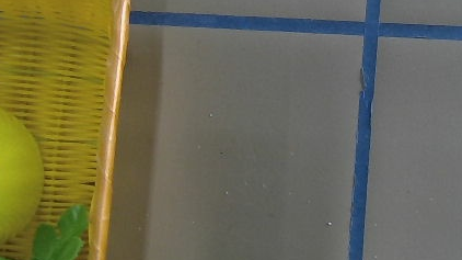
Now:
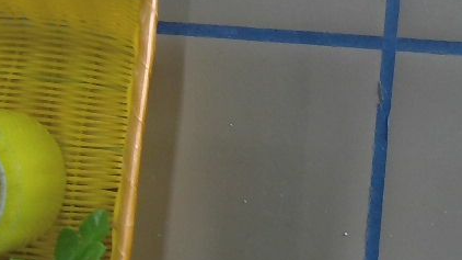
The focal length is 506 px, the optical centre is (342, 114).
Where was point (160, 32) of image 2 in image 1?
[137, 22]
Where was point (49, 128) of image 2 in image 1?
[26, 123]
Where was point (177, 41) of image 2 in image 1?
[155, 31]
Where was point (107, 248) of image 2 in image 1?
[85, 243]
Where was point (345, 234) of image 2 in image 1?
[329, 224]
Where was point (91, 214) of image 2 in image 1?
[69, 209]
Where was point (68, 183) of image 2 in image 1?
[46, 178]
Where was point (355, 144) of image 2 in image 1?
[338, 132]
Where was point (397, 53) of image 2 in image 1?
[380, 38]
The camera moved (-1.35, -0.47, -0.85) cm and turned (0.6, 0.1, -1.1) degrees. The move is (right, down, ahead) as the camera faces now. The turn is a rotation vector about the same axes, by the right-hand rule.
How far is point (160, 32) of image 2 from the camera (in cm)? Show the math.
Match in image 1: (137, 22)
Lens distortion: small
Without the rotation = (137, 22) rotated by (-0.6, -0.1, 1.1) degrees = (138, 23)
Parallax in x = 138 - 160 = -22 px
Pixels from centre = 138 - 342 = -204 px
Depth = (focal length × move right - pixels from centre × move ahead) / parallax = (506 × (-1.35) - (-204) × (-0.85)) / (-22) = (-683.1 - 173.4) / (-22) = -856.5 / (-22) = 38.9 cm
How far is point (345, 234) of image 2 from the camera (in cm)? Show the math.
Match in image 1: (329, 224)
Lens distortion: small
Without the rotation = (329, 224) rotated by (-0.6, -0.1, 1.1) degrees = (326, 229)
Parallax in x = 326 - 345 = -19 px
Pixels from centre = 326 - 342 = -16 px
Depth = (focal length × move right - pixels from centre × move ahead) / parallax = (506 × (-1.35) - (-16) × (-0.85)) / (-19) = (-683.1 - 13.6) / (-19) = -696.7 / (-19) = 36.7 cm
